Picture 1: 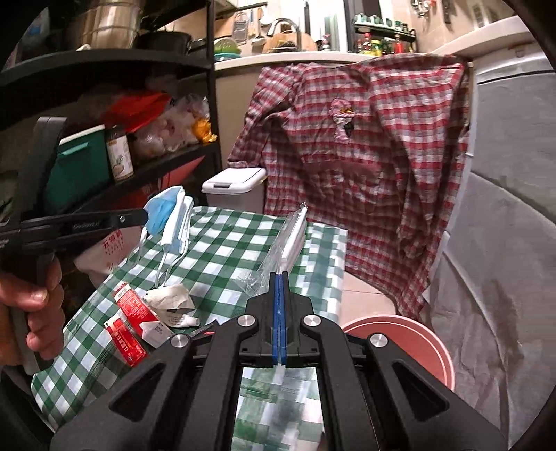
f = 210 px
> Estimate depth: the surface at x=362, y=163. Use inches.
23.6 inches
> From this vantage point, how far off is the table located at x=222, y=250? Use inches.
17.7 inches
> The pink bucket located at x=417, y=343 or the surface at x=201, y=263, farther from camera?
The surface at x=201, y=263
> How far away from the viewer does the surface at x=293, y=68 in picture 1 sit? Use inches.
25.1 inches
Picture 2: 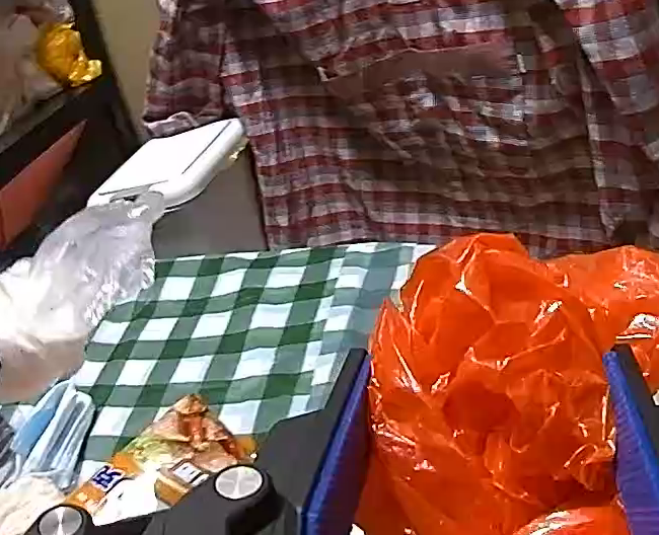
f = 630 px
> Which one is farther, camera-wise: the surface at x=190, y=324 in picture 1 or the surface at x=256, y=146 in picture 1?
The surface at x=256, y=146 in picture 1
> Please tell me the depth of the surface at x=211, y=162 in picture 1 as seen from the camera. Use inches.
35.4 inches
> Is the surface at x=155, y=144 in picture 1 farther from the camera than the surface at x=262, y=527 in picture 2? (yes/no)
Yes
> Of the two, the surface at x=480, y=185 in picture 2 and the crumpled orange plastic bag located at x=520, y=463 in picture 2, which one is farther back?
The surface at x=480, y=185 in picture 2
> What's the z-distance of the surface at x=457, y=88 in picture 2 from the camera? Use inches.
27.0 inches
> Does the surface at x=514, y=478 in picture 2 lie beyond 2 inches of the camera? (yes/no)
Yes
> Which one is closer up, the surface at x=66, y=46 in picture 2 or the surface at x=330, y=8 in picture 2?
The surface at x=330, y=8 in picture 2
